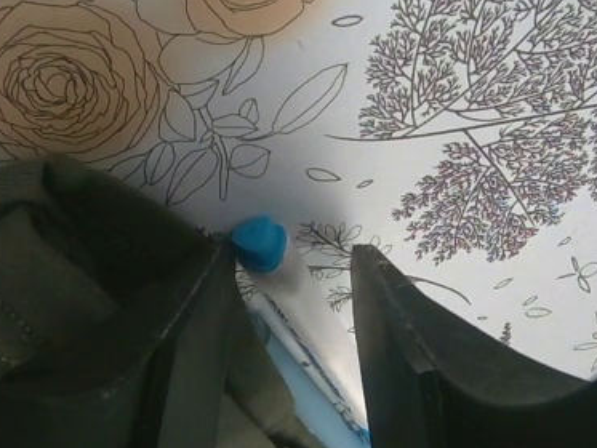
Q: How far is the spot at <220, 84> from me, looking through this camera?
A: 0.123 m
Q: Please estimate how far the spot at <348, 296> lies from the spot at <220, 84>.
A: 0.076 m
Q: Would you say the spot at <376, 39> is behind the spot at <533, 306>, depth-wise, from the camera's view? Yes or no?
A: no
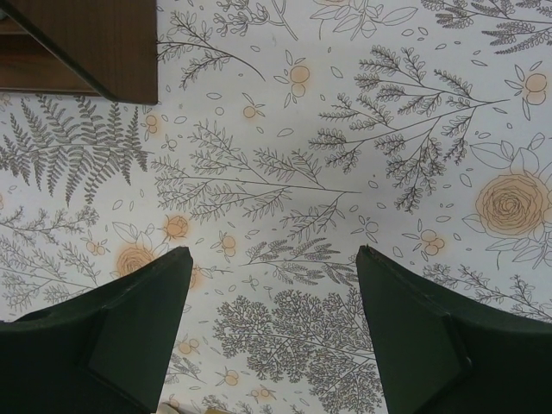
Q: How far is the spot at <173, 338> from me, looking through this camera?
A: 0.127 m
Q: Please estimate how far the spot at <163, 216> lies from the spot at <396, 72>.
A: 0.197 m
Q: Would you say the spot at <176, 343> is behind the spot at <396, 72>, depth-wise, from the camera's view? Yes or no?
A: yes
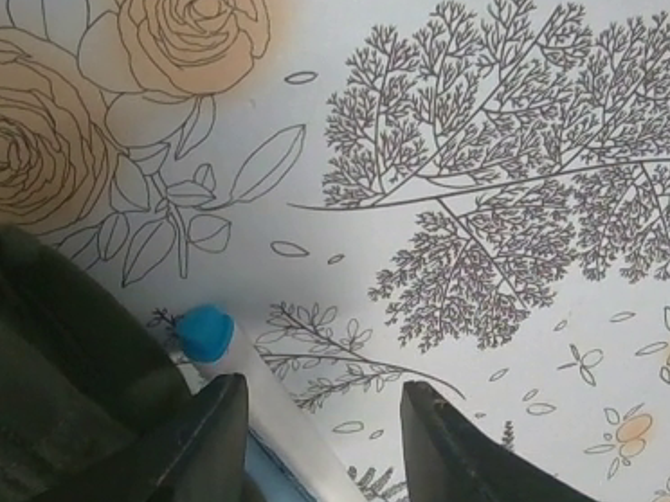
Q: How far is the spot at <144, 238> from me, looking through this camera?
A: 0.144 m
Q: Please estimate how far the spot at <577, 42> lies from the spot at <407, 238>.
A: 0.054 m
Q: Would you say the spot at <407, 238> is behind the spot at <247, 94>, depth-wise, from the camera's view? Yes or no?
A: yes
